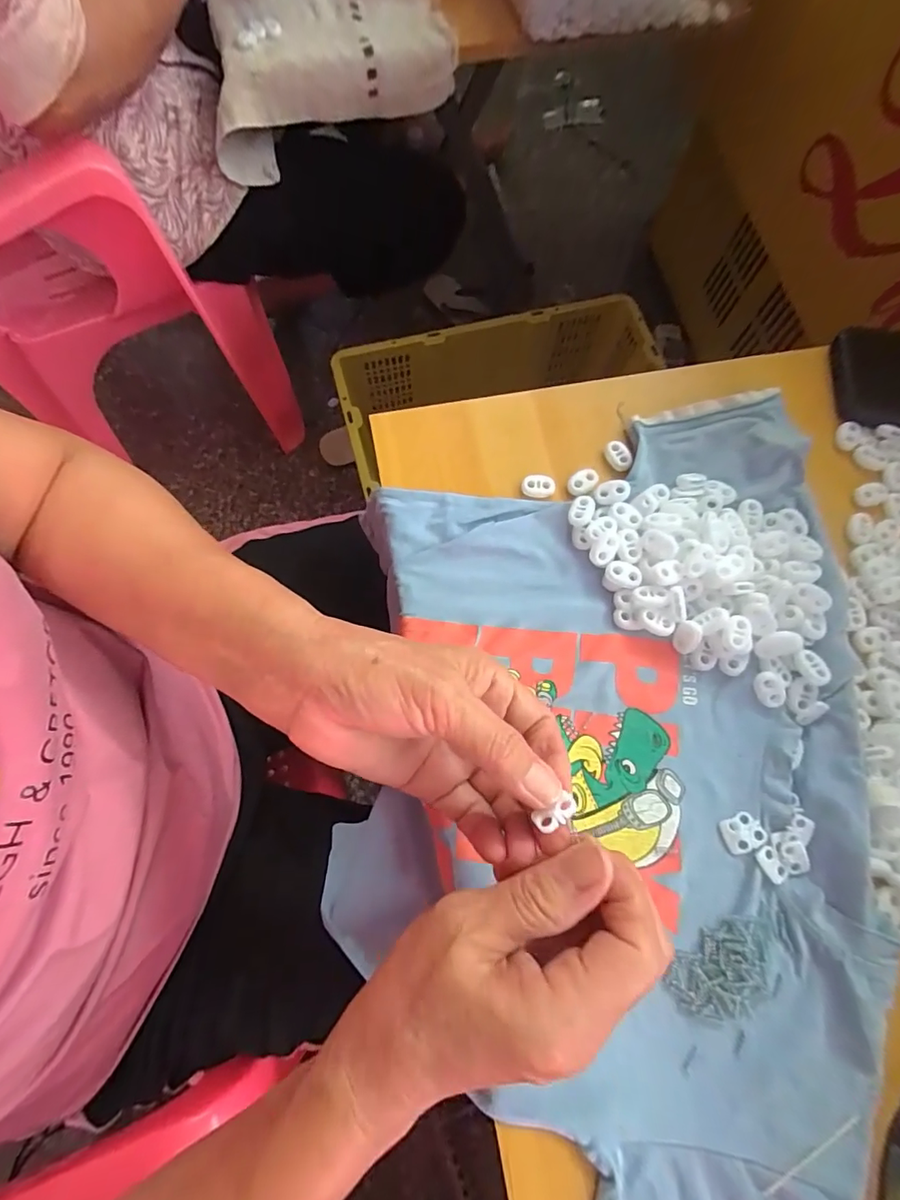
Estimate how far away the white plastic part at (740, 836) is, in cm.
27.3
